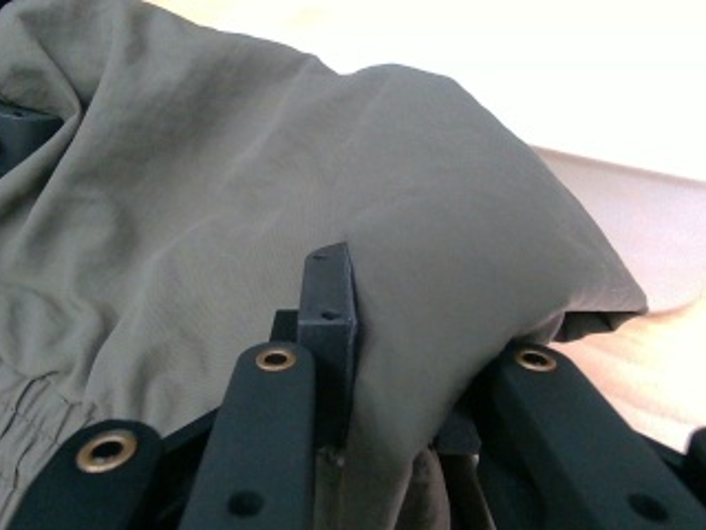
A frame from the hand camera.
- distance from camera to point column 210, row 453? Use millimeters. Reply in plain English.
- Around 52 millimeters.
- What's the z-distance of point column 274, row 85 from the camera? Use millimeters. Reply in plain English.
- It's 164 millimeters away.
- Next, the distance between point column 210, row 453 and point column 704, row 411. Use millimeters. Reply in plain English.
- I get 216 millimeters.
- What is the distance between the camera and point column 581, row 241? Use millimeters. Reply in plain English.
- Maybe 90 millimeters.
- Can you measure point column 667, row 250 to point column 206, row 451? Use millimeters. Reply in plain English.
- They're about 193 millimeters apart.
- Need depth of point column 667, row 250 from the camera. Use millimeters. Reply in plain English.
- 188 millimeters, roughly.
